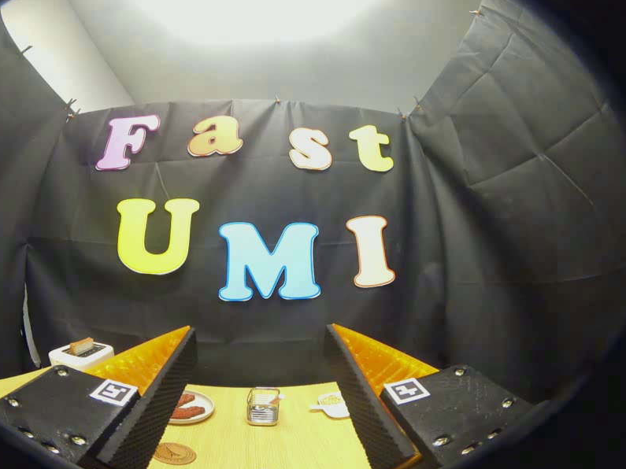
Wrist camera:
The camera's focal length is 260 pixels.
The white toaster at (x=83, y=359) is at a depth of 36.5 centimetres.
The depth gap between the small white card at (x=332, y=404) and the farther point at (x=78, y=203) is 18.8 centimetres.
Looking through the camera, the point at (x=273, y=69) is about 189.4 centimetres away.
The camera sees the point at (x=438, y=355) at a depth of 78.8 centimetres.
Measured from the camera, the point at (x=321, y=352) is 77.5 centimetres away.
